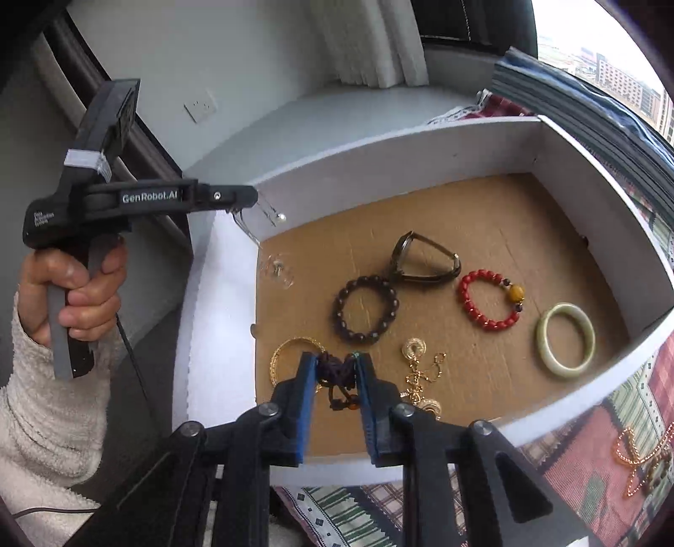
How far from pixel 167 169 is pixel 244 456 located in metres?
0.882

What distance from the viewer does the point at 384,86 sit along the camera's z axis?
57.6 cm

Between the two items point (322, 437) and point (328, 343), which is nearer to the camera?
point (322, 437)

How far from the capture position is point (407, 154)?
0.901 feet

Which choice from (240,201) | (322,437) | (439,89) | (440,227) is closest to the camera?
(240,201)

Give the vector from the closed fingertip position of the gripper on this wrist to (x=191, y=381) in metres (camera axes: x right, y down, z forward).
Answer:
(-0.117, 0.037, 0.051)

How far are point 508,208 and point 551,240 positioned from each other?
73 mm

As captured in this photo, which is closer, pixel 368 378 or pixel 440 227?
pixel 368 378

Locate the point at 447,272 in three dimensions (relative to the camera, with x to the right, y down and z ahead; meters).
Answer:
(0.120, -0.020, 0.250)

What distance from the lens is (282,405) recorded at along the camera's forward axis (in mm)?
84

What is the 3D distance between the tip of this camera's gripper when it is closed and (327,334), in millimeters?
144

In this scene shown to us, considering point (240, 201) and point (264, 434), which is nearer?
point (264, 434)

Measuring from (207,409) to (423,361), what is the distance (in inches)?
7.85

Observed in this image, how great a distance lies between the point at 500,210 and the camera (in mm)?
275

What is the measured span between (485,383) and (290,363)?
0.654ft

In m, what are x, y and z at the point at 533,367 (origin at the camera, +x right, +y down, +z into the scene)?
(0.193, 0.073, 0.185)

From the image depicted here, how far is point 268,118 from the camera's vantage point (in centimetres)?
70.8

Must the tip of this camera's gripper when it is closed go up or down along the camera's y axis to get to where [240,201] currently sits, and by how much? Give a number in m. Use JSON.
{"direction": "up", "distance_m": 0.106}

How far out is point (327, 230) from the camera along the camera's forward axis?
343mm

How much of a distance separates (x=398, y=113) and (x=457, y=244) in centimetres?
40.9

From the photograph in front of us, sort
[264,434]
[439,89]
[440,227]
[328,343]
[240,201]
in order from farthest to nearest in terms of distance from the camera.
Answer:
[439,89] > [440,227] > [328,343] > [240,201] > [264,434]

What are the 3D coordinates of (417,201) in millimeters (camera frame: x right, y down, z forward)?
(114, -121, 321)

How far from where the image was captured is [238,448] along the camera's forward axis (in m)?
0.059

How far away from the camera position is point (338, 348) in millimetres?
261

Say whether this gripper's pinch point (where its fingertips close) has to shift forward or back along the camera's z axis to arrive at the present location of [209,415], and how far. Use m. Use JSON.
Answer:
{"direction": "forward", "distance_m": 0.056}

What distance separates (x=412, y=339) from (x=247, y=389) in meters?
0.178

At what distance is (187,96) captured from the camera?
0.551 m
